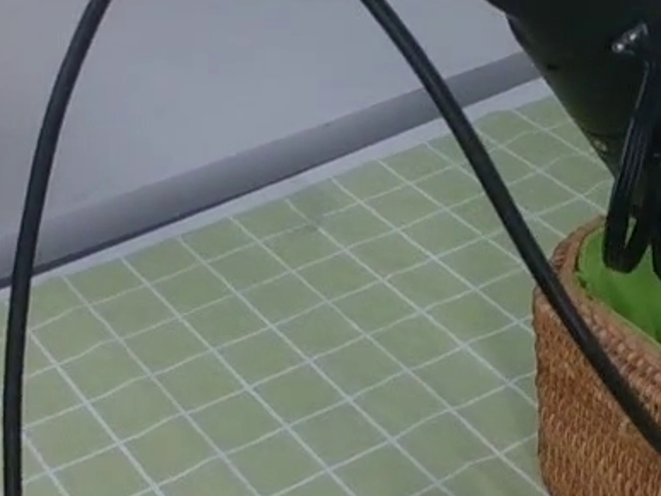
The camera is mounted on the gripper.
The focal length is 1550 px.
How far into the scene is the surface at [371, 218], counting from the camera?
Answer: 1.06 metres.
please estimate depth for the surface at [166, 247]
Answer: 1.06 metres.
Estimate depth: the surface at [0, 151].
Answer: 1.24 metres.
The surface at [344, 132] is how far from the camera?
Answer: 1.26 metres.
Check which of the surface at [146, 149] and the surface at [134, 329] is farther from the camera.
Answer: The surface at [146, 149].
What's the distance to the surface at [202, 120] from the camera position?
Answer: 1.24 metres.
